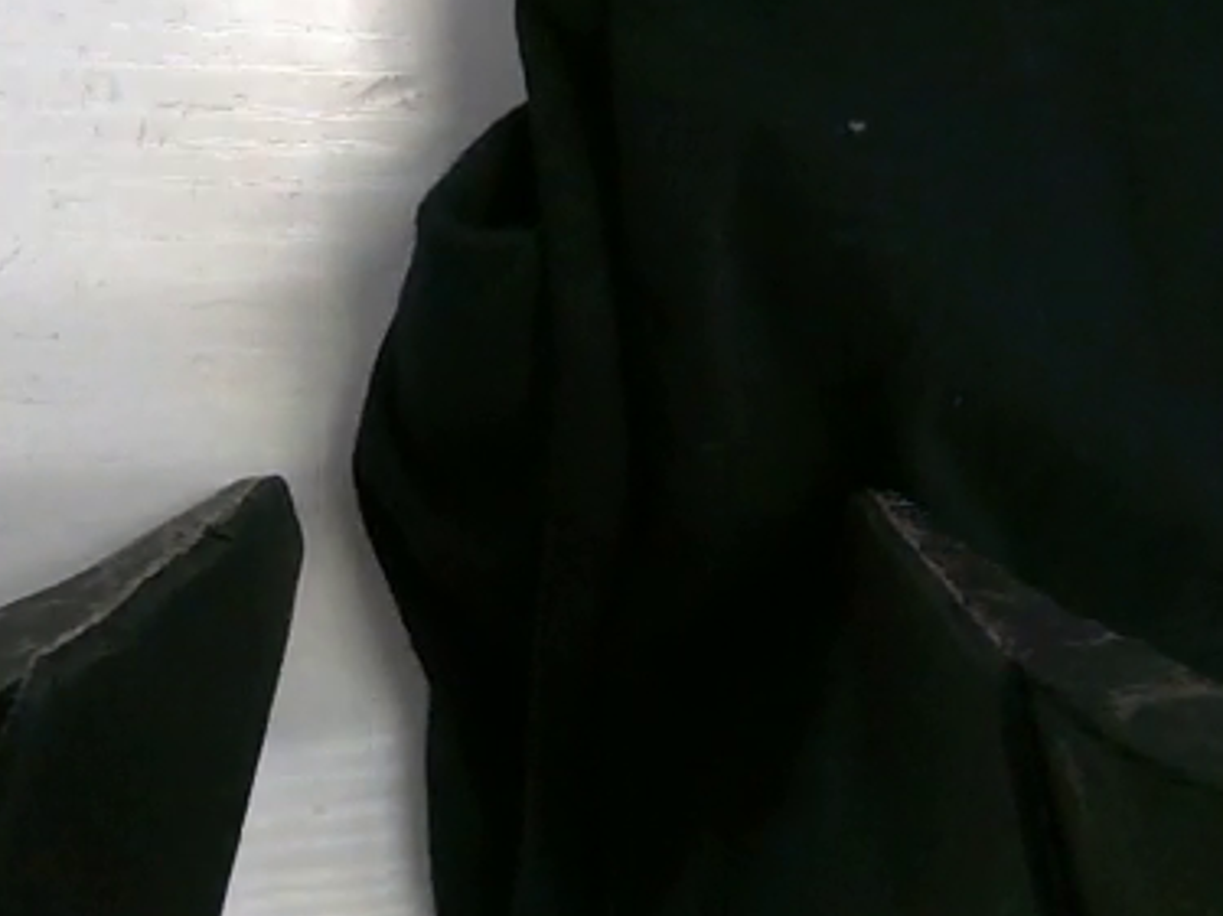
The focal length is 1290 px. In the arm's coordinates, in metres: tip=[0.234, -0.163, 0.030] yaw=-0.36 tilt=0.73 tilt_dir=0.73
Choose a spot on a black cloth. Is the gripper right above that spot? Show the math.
Black cloth: pixel (1100, 30)
Spot straight below the gripper: (562, 515)
Error right in the image ≈ 0.065 m
Error up in the image ≈ 0.055 m
Image right, in the arm's axes = (cos(yaw), sin(yaw)) = (cos(-0.36), sin(-0.36)) = (0.936, -0.352)
Image up, in the arm's axes = (-sin(yaw), cos(yaw)) = (0.352, 0.936)
Move = error right · image right + error up · image up = 0.065 · (0.936, -0.352) + 0.055 · (0.352, 0.936) = (0.080, 0.029) m
Goal = tip + move = (0.234, -0.163) + (0.080, 0.029) = (0.314, -0.134) m
Length of the move = √(0.080² + 0.029²) = 0.085 m
Lined up (within 0.02 m)? 0.085 ≥ 0.02, so no
